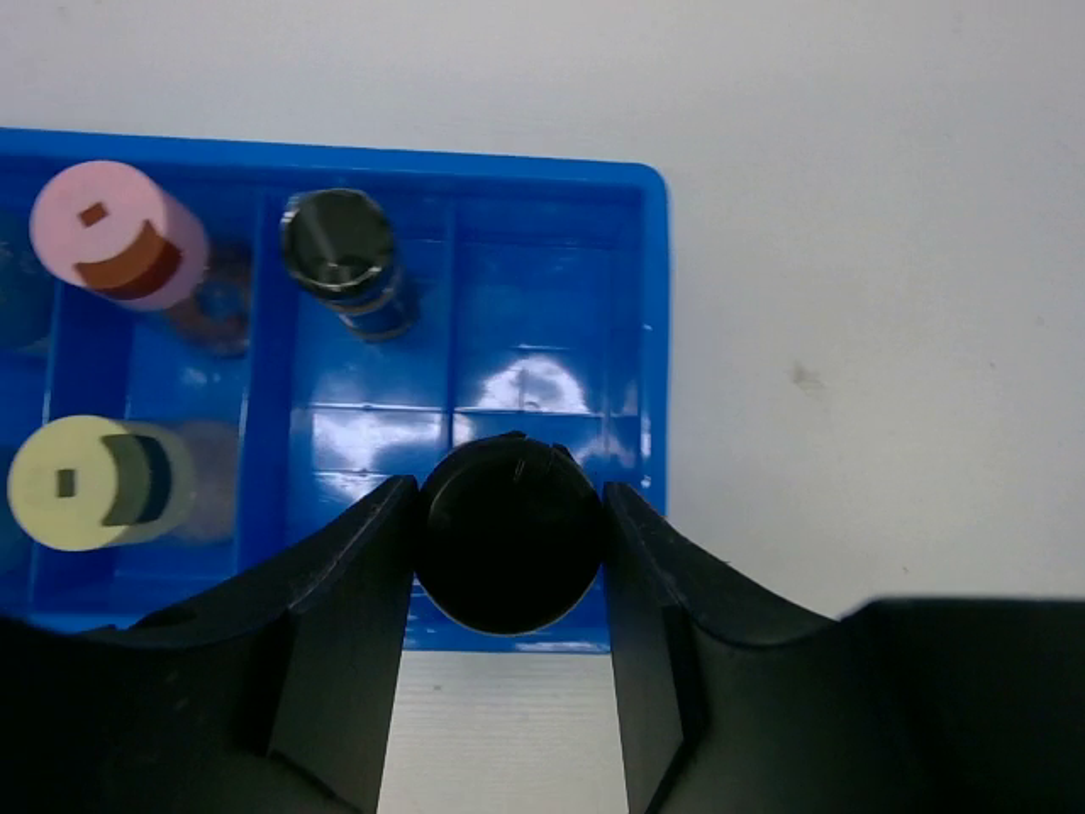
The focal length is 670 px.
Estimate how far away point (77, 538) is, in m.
0.218
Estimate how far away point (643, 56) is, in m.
0.365
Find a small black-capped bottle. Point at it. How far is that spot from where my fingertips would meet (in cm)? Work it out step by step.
Where the fingertips would meet: at (511, 493), depth ≈ 14.9 cm
Small black-capped bottle: at (336, 233), depth ≈ 23.5 cm
Forward = object depth - fingertip depth = 23.5 - 14.9 = 8.6 cm
Right of the fingertips ≈ -6.5 cm
Down from the fingertips ≈ -8.3 cm
Distance = sqrt(forward^2 + right^2 + down^2) = sqrt(8.6^2 + (-6.5)^2 + (-8.3)^2) = 13.6 cm
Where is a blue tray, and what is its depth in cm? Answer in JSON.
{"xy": [536, 255], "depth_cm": 34.7}
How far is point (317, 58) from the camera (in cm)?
35.5
